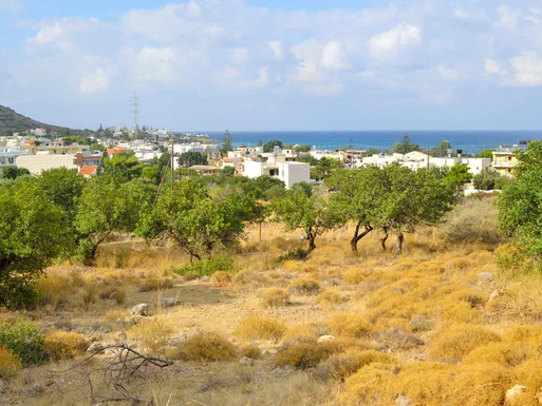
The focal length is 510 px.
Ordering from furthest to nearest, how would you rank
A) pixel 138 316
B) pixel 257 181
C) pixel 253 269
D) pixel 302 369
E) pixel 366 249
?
pixel 257 181 > pixel 366 249 > pixel 253 269 > pixel 138 316 > pixel 302 369

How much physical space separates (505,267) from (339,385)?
9093 mm

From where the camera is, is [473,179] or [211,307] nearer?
[211,307]

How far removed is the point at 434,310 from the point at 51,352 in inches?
318

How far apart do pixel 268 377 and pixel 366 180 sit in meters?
15.2

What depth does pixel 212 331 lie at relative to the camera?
1139cm

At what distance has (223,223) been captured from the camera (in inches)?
831

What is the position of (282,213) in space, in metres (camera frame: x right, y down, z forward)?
(0.54, 0.49, 23.94)

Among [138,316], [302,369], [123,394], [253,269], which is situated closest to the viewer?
[123,394]

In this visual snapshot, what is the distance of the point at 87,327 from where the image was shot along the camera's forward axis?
37.5 ft

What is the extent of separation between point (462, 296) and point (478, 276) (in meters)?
3.44

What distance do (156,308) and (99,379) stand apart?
5.55 m

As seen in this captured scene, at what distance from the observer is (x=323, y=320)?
40.7 ft

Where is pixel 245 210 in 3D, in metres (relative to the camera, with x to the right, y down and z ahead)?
(-1.16, 0.34, 23.59)

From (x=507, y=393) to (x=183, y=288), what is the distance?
1177 centimetres

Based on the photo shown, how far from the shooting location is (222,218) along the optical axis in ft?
68.2

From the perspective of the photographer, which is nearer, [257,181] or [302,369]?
[302,369]

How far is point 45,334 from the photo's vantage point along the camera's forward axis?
10391mm

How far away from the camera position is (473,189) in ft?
205

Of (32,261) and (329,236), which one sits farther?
(329,236)

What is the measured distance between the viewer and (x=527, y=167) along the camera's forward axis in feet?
48.2

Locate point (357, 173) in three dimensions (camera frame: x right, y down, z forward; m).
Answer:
(4.02, -1.37, 23.88)

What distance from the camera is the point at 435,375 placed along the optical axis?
23.2 ft
